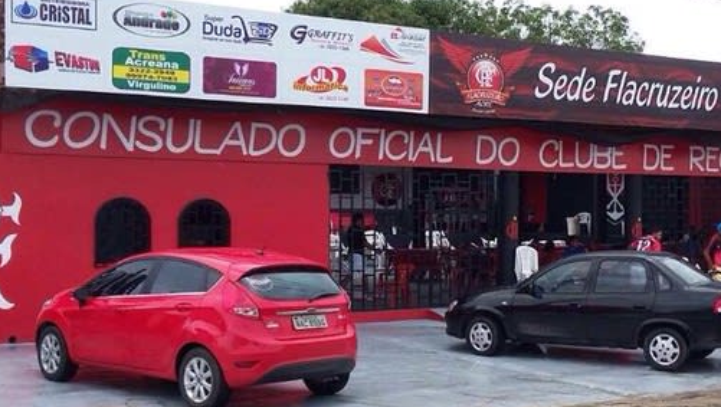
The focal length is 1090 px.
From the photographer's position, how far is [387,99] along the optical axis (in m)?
17.6

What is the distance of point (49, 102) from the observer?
15507mm

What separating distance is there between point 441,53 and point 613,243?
7.36 m

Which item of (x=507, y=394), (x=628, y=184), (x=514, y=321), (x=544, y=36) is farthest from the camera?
(x=544, y=36)

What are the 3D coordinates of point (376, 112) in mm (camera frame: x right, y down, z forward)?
(259, -1477, 17822)

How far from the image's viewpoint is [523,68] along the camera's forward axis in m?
18.9

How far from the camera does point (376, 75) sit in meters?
17.4

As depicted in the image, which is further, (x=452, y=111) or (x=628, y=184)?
(x=628, y=184)

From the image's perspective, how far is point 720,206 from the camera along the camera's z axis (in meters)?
25.6

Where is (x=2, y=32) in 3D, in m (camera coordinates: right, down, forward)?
(-5.03, -2.41, 15.63)

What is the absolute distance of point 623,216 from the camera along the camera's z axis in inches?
903

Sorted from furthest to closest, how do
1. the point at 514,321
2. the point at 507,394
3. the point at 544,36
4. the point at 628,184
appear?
1. the point at 544,36
2. the point at 628,184
3. the point at 514,321
4. the point at 507,394

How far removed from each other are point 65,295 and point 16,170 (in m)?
3.77

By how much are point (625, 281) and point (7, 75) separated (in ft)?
27.6

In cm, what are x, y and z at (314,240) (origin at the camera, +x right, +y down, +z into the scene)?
(-75, 61, 1793)

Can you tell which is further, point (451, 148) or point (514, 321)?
point (451, 148)

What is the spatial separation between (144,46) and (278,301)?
6048 millimetres

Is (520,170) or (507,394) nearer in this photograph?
(507,394)

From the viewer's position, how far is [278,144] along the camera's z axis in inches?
686

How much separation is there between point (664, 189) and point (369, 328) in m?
9.53

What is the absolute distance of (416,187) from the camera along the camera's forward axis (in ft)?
65.0

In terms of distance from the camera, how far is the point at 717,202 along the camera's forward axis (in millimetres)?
25567

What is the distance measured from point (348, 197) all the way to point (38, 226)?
18.2 ft
